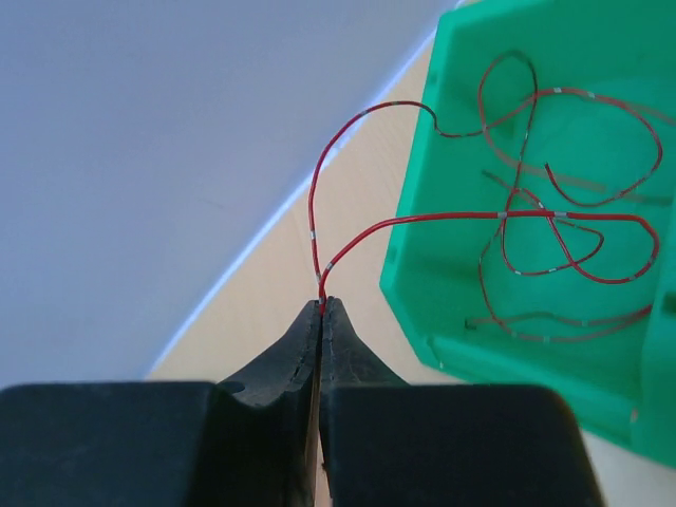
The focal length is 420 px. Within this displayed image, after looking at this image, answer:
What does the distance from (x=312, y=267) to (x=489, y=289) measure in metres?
0.18

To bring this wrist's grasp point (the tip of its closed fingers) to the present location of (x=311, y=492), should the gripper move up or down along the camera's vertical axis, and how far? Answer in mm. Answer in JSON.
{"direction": "down", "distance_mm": 25}

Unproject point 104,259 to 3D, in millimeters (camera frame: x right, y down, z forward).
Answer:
(-248, 3, 435)

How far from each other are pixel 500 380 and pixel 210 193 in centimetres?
31.6

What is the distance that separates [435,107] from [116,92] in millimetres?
237

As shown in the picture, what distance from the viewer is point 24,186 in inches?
13.37

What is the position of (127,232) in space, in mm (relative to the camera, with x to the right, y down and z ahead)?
(-213, -24, 415)

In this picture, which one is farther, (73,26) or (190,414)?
(73,26)

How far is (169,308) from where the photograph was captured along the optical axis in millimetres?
541

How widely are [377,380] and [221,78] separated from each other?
30.4 cm

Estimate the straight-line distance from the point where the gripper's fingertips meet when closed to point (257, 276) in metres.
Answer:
0.31

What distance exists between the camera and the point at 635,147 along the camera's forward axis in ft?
0.66

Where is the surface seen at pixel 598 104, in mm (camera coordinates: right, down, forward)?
(135, -80, 215)

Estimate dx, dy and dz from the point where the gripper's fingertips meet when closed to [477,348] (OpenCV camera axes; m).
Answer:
(0.072, 0.025, 0.053)

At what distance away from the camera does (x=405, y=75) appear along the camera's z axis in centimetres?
33.9

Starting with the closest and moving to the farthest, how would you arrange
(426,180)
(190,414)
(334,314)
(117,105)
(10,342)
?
(190,414), (334,314), (426,180), (117,105), (10,342)

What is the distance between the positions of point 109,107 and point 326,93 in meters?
0.17

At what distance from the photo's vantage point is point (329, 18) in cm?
30.5

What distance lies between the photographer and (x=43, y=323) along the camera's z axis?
48.8cm

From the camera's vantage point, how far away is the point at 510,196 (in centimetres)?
24.3

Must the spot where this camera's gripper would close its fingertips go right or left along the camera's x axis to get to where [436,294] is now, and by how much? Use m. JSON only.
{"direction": "right", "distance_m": 0.056}

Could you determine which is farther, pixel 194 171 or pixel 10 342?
pixel 10 342

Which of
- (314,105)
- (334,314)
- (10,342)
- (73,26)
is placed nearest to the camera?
(334,314)

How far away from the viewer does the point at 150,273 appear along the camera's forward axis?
1.555 ft

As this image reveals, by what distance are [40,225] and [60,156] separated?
0.281 ft

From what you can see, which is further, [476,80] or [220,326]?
[220,326]

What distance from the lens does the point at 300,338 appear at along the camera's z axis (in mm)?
104
